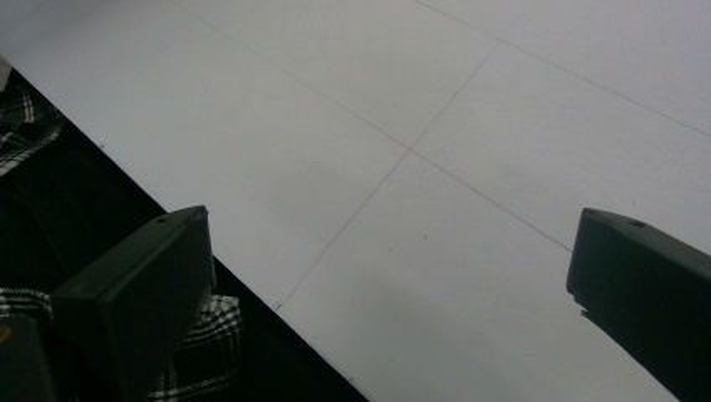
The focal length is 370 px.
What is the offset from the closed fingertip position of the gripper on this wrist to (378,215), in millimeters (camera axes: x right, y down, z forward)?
(3, 1, 76)

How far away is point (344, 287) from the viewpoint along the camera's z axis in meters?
0.18

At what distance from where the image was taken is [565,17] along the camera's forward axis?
219 millimetres

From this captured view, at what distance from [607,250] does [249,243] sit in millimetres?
158

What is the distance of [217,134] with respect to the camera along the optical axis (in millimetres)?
219

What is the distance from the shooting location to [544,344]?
0.519 ft

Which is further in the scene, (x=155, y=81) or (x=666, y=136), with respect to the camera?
(x=155, y=81)

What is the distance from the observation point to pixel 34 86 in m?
0.25

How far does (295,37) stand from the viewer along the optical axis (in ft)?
0.79

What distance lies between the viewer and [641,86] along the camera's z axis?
19.7 cm

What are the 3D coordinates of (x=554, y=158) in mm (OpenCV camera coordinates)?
(103, -22, 188)

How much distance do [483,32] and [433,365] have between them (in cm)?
19.2

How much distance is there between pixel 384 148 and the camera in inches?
7.94

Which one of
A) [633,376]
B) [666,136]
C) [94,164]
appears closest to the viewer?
[633,376]

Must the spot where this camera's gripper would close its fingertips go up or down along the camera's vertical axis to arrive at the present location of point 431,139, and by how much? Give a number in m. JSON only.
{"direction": "up", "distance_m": 0.040}

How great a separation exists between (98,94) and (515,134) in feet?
0.87

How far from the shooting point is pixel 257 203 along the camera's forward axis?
0.20 m

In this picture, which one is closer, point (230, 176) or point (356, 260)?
point (356, 260)

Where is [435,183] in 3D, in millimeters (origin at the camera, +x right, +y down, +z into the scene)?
(42, -9, 191)

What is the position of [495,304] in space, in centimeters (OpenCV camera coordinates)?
(6.4, 4.7, 16.6)

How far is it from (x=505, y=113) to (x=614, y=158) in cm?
5.8

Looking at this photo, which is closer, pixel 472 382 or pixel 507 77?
pixel 472 382

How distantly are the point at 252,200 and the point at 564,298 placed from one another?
162mm

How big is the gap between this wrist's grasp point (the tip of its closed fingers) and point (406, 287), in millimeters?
72

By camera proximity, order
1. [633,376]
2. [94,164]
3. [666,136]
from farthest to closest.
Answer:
[94,164] → [666,136] → [633,376]

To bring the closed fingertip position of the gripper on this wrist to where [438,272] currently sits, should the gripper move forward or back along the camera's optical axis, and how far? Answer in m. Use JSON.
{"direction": "forward", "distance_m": 0.062}

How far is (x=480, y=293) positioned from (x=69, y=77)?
0.30 m
